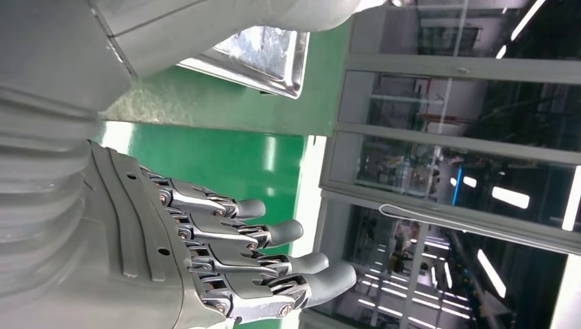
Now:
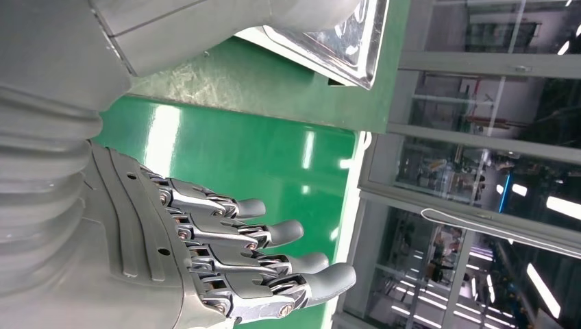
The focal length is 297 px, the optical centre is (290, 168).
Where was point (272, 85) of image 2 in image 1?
[197, 96]
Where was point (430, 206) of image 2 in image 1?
[388, 202]
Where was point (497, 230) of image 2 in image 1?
[450, 222]
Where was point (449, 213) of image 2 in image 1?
[405, 208]
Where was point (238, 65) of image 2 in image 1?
[156, 79]
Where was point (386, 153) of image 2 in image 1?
[347, 152]
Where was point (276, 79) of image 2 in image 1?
[202, 91]
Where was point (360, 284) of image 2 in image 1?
hidden
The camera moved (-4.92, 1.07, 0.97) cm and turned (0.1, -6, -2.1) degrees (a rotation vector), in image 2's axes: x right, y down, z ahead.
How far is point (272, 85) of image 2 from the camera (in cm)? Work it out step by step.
Match in image 1: (197, 96)
Lens distortion: small
Corrected for the turn = (197, 96) rotated by (-0.1, 6, 2.1) degrees = (233, 96)
Parallax in x = 233 - 272 = -39 px
Pixels from centre = 233 - 290 = -57 px
Depth = (focal length * move right - pixels from centre * move ahead) / parallax = (297 * (-4.92) - (-57) * 0.97) / (-39) = (-1461.24 - (-55.29)) / (-39) = -1405.95 / (-39) = 36.1 cm
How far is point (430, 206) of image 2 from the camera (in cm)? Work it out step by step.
Match in image 1: (388, 202)
Lens distortion: small
Corrected for the turn = (388, 202) rotated by (-0.1, 6, 2.1) degrees = (422, 208)
Parallax in x = 422 - 430 = -8 px, too small to triangulate
Depth ~ 244.7 cm
